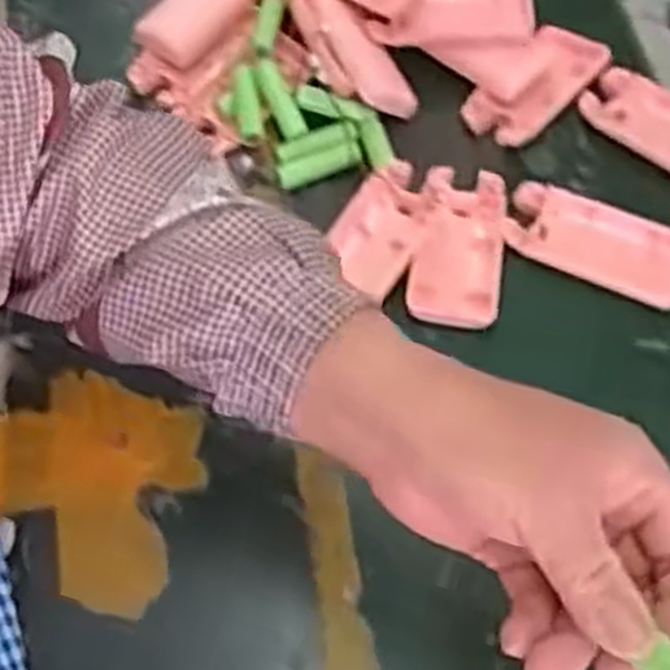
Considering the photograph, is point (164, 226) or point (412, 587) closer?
point (164, 226)

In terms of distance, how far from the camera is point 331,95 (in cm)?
57.4

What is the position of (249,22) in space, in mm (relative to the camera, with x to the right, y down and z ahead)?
(-53, -197, 610)

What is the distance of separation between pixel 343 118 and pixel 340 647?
0.290 m

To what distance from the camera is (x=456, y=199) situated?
1.841ft

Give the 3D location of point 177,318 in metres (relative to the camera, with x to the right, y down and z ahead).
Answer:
(-0.057, -0.006, 0.354)

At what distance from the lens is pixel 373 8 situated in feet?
1.938

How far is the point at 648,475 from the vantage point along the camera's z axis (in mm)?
333

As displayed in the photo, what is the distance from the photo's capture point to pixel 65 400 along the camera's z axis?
1.649ft

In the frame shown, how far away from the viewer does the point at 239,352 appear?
0.357 metres

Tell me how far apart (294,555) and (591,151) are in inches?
11.57

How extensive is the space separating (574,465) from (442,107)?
0.337 m

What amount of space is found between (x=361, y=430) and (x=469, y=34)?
0.342m

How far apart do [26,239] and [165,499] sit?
0.162 meters

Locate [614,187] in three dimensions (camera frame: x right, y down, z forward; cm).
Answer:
(15.9, -8.5, 58.5)

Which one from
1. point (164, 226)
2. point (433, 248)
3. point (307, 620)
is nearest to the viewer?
point (164, 226)

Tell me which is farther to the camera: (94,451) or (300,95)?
(300,95)

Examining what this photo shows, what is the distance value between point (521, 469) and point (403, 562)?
0.177 metres

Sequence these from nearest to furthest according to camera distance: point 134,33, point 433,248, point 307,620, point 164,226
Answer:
point 164,226, point 307,620, point 433,248, point 134,33

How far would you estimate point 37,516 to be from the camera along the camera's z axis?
18.58 inches

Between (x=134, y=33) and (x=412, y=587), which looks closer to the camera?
(x=412, y=587)

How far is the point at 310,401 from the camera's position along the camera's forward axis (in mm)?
353

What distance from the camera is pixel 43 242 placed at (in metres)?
0.378
